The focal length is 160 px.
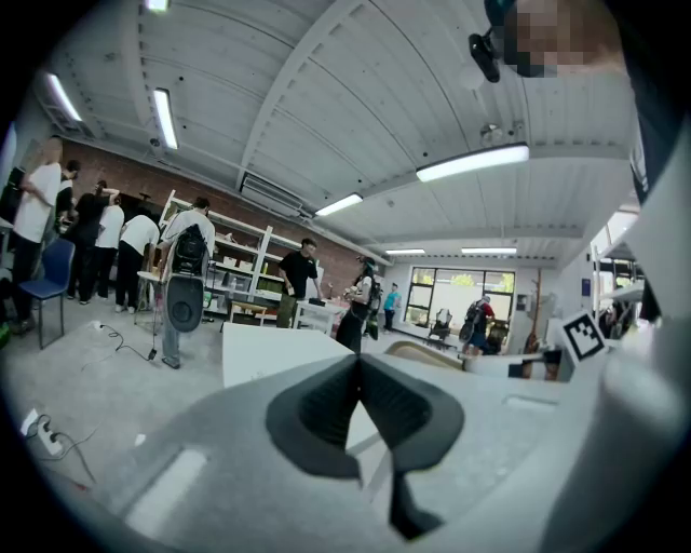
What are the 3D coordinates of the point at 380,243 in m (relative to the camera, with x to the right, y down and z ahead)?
(0.877, -0.967, 4.742)

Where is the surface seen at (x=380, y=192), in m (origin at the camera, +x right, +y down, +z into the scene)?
(0.481, -1.359, 2.466)

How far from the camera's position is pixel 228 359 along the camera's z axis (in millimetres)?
449

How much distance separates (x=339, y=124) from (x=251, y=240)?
2919 mm

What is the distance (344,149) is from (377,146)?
454mm

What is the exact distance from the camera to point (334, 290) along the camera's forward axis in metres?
4.902

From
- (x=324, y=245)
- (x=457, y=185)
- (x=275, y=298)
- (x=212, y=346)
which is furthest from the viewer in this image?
(x=324, y=245)

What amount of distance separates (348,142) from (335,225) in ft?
9.293

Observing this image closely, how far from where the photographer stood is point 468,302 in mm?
4561

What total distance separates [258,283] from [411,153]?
3503 millimetres

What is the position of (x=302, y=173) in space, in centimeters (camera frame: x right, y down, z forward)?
(-84.7, -181.0, 253.1)

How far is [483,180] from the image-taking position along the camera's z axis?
1739 millimetres

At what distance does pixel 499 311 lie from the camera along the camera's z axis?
12.611ft

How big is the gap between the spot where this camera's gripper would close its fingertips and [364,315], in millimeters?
2022

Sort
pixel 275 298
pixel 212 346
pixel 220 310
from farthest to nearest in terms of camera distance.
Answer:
pixel 275 298
pixel 220 310
pixel 212 346

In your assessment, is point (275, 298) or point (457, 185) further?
point (275, 298)

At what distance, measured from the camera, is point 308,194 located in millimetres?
3229

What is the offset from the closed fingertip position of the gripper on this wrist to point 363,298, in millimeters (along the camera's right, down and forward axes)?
(144, 227, 1891)

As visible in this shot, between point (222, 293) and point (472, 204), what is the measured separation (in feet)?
15.702

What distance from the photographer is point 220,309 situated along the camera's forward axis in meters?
2.437

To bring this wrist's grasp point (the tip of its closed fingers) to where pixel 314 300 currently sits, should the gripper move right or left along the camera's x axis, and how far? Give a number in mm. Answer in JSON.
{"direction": "left", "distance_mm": 550}

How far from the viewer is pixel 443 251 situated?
4.626 meters

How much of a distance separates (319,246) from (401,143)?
10.991 ft

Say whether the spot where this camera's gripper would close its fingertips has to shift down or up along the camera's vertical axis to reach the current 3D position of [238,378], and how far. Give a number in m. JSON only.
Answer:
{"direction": "down", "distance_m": 0.249}

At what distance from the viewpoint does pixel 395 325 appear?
559.8 centimetres

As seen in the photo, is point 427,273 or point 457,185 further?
point 427,273

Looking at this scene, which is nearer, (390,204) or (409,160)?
(409,160)
